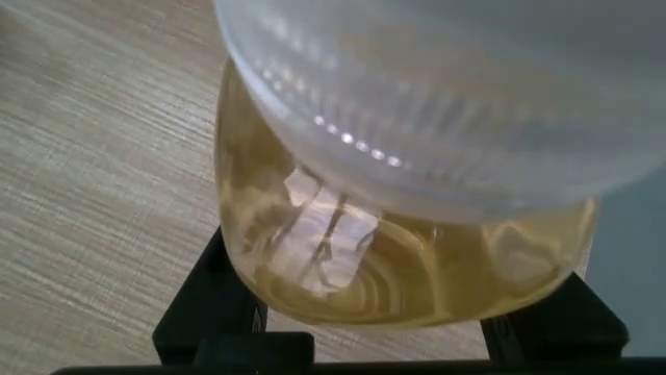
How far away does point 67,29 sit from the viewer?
0.209 metres

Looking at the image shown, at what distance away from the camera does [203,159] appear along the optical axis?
0.647 ft

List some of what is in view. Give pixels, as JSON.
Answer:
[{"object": "bottle", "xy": [416, 260]}]

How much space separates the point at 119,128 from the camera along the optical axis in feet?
0.650

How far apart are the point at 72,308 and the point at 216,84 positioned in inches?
5.68

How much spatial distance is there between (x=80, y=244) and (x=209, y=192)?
0.239 ft

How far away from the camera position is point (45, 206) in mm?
186

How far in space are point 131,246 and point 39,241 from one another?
0.160 ft

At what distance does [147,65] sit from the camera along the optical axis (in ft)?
0.679

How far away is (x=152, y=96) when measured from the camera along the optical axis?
0.203 metres

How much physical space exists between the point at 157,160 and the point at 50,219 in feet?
0.209

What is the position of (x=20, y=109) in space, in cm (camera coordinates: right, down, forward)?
(-18.2, -4.4, 19.7)

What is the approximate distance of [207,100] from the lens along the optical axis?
0.205m

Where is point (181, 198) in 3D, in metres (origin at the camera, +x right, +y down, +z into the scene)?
(-0.085, 0.007, 0.192)

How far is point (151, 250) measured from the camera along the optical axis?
18.5cm
